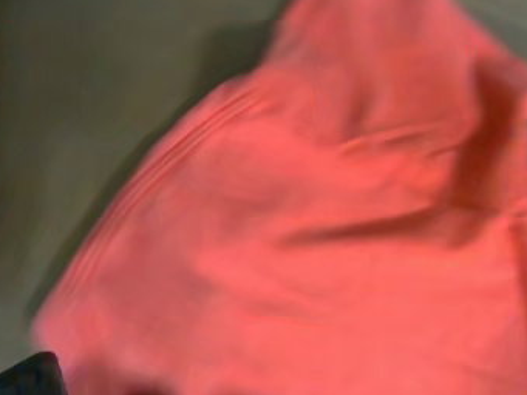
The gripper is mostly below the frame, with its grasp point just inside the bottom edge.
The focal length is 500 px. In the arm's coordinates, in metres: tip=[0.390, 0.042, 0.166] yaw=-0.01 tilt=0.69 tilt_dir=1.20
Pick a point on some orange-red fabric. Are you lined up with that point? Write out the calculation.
Orange-red fabric: at (339, 275)
Going straight down, the gripper lands at: (214, 322)
Offset right in the picture ~ 0.070 m
Offset up in the picture ~ 0.027 m
Picture right, in the arm's axes = (cos(yaw), sin(yaw)) = (cos(-0.01), sin(-0.01)) = (1.000, -0.010)
Picture up, in the arm's axes = (-sin(yaw), cos(yaw)) = (0.010, 1.000)
Move = offset right * picture right + offset up * picture up = 0.070 * (1.000, -0.010) + 0.027 * (0.010, 1.000) = (0.070, 0.026) m
Target = tip + move = (0.390, 0.042) + (0.070, 0.026) = (0.460, 0.068) m
Length of the move = sqrt(0.070**2 + 0.026**2) = 0.075 m
Lined up (within 0.02 m)? 0.075 >= 0.02, so no
